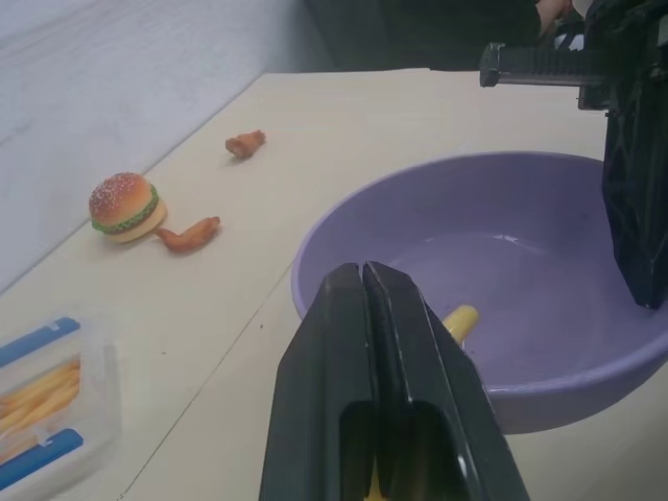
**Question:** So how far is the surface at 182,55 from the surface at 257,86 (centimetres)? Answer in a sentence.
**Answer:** The real-world distance between the surface at 182,55 and the surface at 257,86 is approximately 16.7 centimeters.

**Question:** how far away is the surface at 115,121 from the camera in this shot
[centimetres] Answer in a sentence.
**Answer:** The estimated depth of the surface at 115,121 from the camera is 62.3 centimeters.

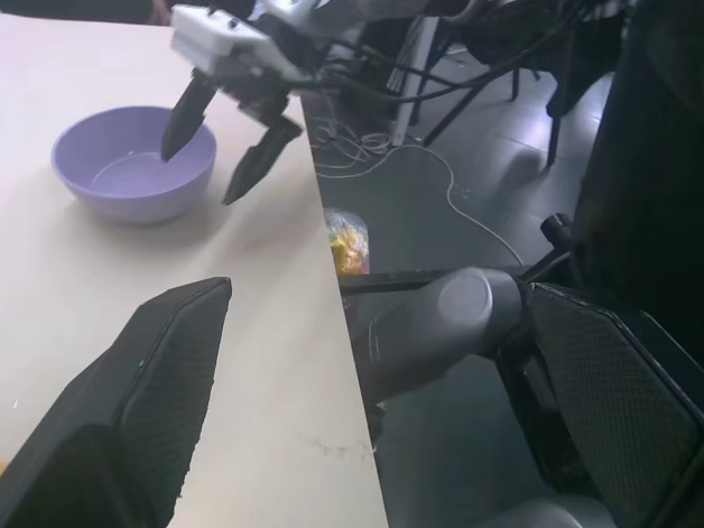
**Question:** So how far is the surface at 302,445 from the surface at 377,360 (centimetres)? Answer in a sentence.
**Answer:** The real-world distance between the surface at 302,445 and the surface at 377,360 is approximately 28.1 centimeters.

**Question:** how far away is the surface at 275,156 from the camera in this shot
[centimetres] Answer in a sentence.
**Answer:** The estimated depth of the surface at 275,156 from the camera is 35.6 centimeters.

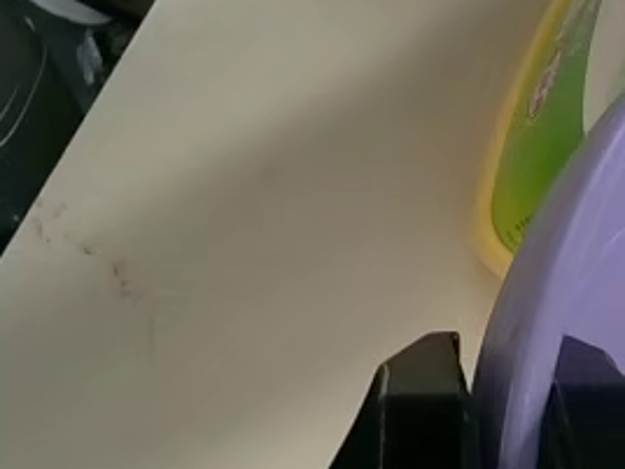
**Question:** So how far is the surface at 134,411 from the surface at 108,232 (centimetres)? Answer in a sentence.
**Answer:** The real-world distance between the surface at 134,411 and the surface at 108,232 is approximately 5.3 centimeters.

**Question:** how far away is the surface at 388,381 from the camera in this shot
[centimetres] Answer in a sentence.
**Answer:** The estimated depth of the surface at 388,381 from the camera is 7.7 centimeters.

